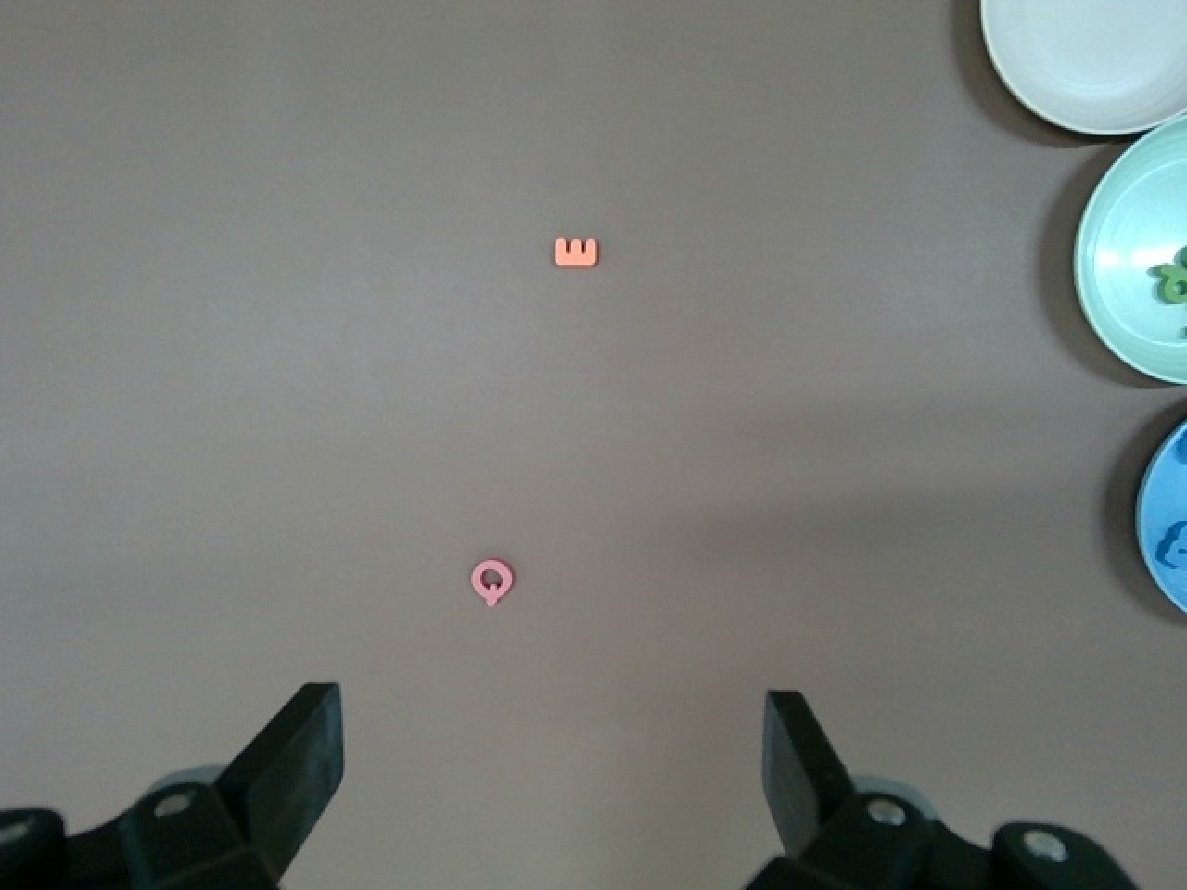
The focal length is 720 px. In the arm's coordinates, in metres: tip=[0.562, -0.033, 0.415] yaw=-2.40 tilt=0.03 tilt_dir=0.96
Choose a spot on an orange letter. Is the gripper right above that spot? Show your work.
Orange letter: pixel (577, 251)
Where the gripper would land: (601, 480)
Gap right in the picture ≈ -0.014 m
Gap up in the picture ≈ 0.181 m
Picture right, in the arm's axes = (cos(yaw), sin(yaw)) = (cos(-2.40), sin(-2.40)) = (-0.737, -0.675)
Picture up, in the arm's axes = (-sin(yaw), cos(yaw)) = (0.675, -0.737)
Move = gap right × picture right + gap up × picture up = -0.014 × (-0.737, -0.675) + 0.181 × (0.675, -0.737) = (0.132, -0.124) m
Goal = tip + move = (0.562, -0.033) + (0.132, -0.124) = (0.694, -0.157) m
Length of the move = √(0.132² + (-0.124)²) = 0.181 m
Lined up (within 0.02 m)? 0.181 ≥ 0.02, so no
